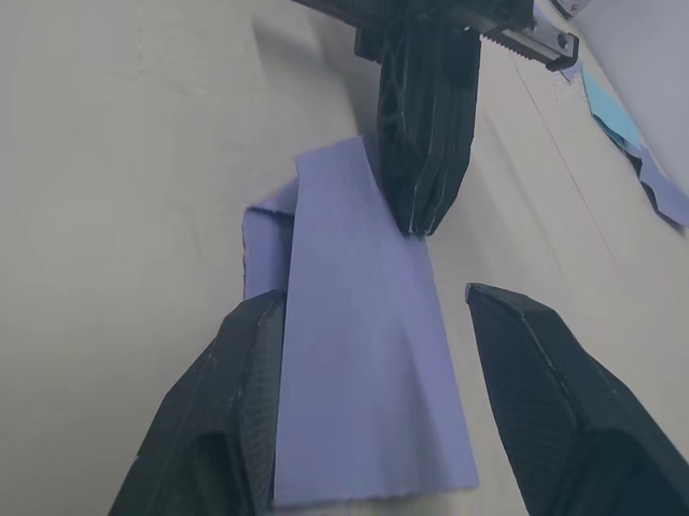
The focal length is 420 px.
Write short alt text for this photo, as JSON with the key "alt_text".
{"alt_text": "Wrist-camera view of black robot grippers around a folded purple piece of material on a pale surface, with more coloured pieces at the upper right."}

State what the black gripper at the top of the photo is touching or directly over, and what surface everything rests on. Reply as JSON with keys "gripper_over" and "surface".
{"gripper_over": "a folded purple sheet", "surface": "a pale, off-white tabletop"}

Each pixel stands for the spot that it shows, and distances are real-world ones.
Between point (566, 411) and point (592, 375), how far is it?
It's about 0.8cm.

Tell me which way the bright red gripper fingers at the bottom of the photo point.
They're black, not red, and point upward in the image.

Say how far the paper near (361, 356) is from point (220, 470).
Somewhere around 5.7cm.

